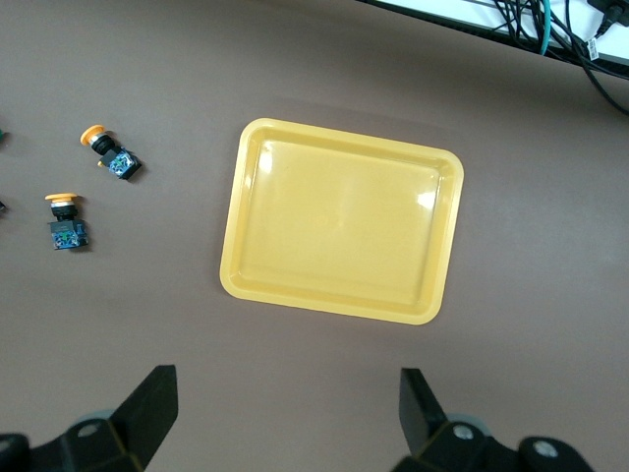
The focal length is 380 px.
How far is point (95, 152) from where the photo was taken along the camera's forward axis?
22.33 inches

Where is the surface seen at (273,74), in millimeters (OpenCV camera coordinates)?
(-65, -246, 572)

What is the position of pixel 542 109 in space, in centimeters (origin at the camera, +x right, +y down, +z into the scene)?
(35.3, -20.1, 59.2)

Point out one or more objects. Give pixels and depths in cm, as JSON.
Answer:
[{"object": "yellow tray", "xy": [339, 221], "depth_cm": 58.6}, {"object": "yellow buttons", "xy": [64, 224], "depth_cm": 54.3}]

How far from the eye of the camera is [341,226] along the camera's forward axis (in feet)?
1.924

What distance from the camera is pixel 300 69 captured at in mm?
573

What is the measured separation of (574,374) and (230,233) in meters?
0.595

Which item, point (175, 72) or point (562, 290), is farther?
point (562, 290)

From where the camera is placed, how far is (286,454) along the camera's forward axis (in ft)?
1.969

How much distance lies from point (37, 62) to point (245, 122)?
31.6 cm

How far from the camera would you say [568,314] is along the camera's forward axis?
609mm

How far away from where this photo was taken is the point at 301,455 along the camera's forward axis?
0.601m

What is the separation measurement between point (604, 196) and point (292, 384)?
581 mm

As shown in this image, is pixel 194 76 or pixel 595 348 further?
pixel 595 348

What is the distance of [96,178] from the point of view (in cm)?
56.9

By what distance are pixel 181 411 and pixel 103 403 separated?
120 mm

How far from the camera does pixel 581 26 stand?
0.589m
